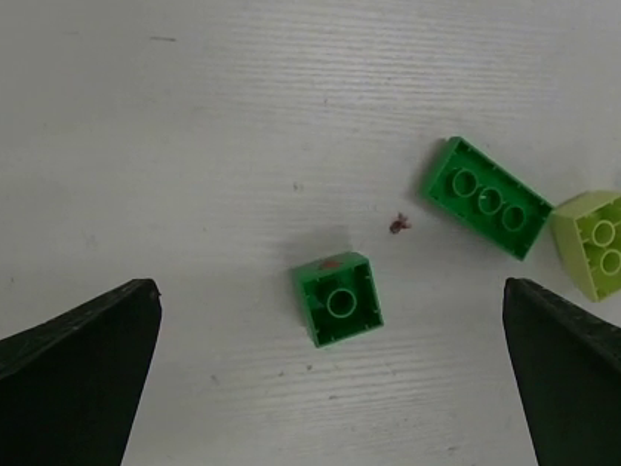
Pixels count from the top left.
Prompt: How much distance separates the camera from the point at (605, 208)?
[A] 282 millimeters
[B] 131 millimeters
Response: A

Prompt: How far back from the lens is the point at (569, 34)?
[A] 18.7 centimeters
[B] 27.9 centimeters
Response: B

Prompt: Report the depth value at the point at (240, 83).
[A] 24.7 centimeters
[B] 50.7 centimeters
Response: A

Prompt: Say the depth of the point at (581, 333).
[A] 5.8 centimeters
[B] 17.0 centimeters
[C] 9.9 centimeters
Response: C

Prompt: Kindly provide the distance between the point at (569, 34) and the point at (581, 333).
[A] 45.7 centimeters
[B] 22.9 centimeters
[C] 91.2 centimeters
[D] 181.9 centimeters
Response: B

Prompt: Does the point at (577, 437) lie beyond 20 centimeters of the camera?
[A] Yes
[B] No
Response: B

